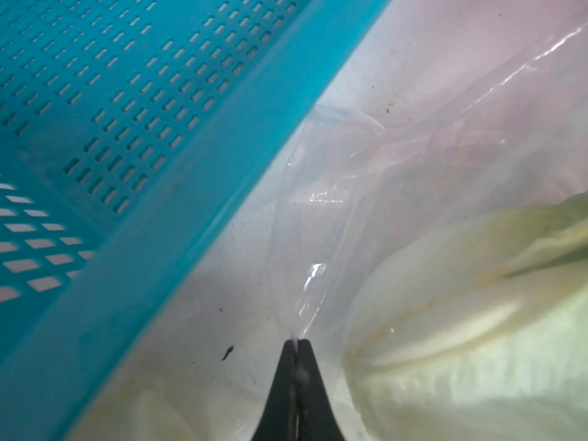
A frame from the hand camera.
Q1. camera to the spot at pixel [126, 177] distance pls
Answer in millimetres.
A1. 148 millimetres

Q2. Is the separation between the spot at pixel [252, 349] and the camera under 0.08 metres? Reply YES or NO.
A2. NO

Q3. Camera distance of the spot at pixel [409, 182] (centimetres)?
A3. 15.9 centimetres

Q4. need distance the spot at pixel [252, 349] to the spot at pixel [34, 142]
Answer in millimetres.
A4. 173 millimetres

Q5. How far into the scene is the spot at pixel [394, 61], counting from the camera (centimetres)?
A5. 17.7 centimetres

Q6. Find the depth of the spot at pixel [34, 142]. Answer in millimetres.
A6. 147 millimetres

